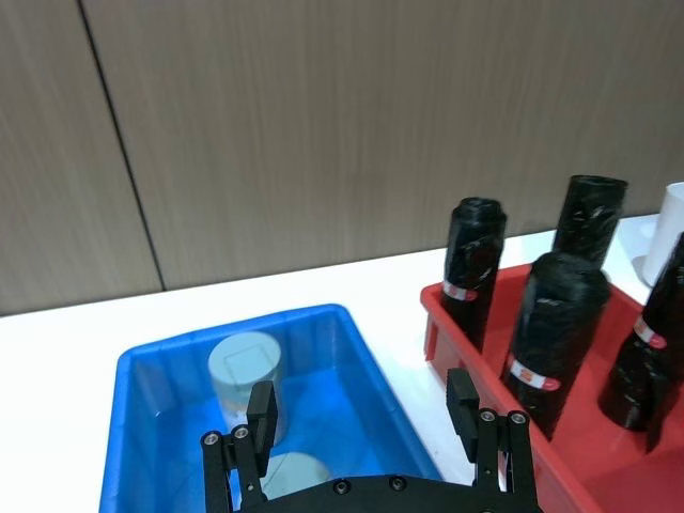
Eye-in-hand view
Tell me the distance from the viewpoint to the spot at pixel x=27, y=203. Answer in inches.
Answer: The camera is separated from the spot at pixel x=27, y=203 by 15.1 inches.
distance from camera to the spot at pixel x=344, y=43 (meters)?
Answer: The distance between the lens and the spot at pixel x=344, y=43 is 0.400 meters.
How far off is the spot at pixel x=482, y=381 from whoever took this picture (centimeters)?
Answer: In this image, the depth of the spot at pixel x=482, y=381 is roughly 28.6 centimeters.
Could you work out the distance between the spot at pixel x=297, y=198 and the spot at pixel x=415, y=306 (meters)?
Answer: The distance from the spot at pixel x=297, y=198 to the spot at pixel x=415, y=306 is 0.176 meters.
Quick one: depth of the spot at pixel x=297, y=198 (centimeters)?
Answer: Measured from the camera, the spot at pixel x=297, y=198 is 46.8 centimeters away.
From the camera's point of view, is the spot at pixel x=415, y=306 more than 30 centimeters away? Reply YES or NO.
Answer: YES
